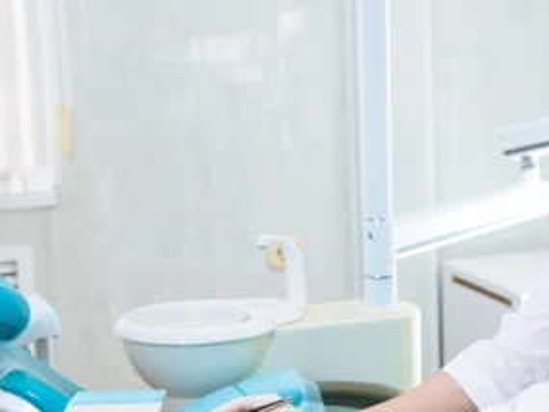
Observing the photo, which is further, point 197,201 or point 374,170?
point 197,201

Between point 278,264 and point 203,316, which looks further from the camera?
point 278,264

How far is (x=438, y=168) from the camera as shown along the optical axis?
3529 millimetres

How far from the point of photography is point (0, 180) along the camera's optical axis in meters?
3.20

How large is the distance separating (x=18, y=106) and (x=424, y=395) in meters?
1.73

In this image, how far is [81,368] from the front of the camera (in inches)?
130

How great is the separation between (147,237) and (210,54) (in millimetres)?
488

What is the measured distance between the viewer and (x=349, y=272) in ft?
11.5

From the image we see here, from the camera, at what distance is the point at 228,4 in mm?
3312

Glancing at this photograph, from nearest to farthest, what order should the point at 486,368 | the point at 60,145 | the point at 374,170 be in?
the point at 486,368 < the point at 374,170 < the point at 60,145

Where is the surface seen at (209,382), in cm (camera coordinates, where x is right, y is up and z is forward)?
(-12, -34, 250)

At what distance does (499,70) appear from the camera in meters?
3.55

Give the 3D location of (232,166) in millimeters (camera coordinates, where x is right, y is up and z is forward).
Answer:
(-108, 101, 3364)

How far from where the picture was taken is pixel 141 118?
10.8 ft

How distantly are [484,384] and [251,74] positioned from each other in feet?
5.68

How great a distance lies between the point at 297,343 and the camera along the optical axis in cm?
270

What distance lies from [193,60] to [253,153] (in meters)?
0.28

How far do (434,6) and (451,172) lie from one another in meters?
0.45

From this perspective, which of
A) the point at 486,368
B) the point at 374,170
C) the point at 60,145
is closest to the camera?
the point at 486,368

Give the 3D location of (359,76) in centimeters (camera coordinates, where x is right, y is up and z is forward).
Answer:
(22, 34, 341)

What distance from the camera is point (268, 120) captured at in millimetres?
3387

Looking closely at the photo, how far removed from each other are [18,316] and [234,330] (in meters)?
0.76

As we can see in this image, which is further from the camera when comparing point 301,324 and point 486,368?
point 301,324
